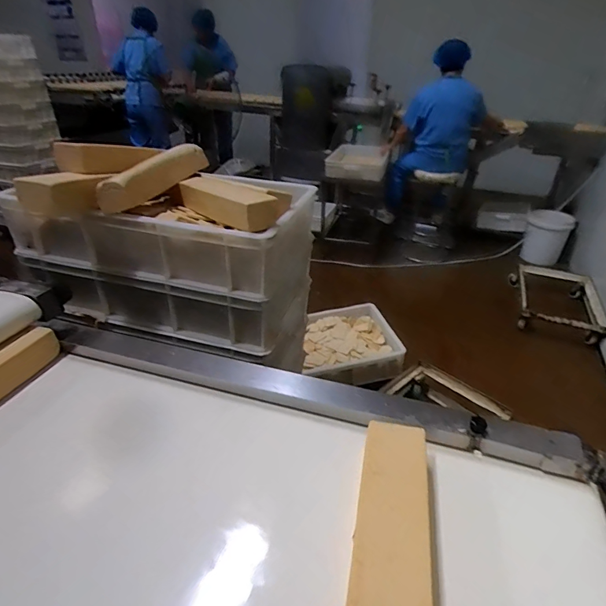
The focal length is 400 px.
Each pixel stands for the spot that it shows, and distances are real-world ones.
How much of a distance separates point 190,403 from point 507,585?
1.711 ft

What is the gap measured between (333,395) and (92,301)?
69.0cm

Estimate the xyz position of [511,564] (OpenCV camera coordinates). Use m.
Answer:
(0.243, 0.304, 0.463)

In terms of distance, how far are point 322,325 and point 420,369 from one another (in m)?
0.49

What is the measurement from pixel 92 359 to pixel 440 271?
2433 millimetres

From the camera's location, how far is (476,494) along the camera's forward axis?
20.86 inches

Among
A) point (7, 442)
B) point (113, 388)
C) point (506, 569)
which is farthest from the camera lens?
point (113, 388)

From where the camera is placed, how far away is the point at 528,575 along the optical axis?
1.487 feet

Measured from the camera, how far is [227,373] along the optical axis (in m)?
0.74

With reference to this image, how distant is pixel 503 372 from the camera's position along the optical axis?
215.7 cm

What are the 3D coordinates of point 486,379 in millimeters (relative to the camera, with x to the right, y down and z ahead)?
(990, 415, 2152)

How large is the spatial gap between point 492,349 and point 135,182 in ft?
6.95

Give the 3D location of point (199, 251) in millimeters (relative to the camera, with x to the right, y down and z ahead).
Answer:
(-216, -106, 827)

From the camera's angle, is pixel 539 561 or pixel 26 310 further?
pixel 26 310

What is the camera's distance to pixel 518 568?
18.09 inches

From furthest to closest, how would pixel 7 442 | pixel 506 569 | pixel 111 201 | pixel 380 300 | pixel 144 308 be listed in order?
1. pixel 380 300
2. pixel 144 308
3. pixel 111 201
4. pixel 7 442
5. pixel 506 569

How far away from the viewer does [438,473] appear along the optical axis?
553 millimetres

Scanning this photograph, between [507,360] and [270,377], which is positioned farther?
[507,360]

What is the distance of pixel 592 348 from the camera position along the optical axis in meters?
2.18

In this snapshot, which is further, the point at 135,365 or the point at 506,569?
the point at 135,365

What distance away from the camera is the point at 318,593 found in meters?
0.60

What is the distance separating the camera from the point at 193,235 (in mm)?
802

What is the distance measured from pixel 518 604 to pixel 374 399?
308 mm
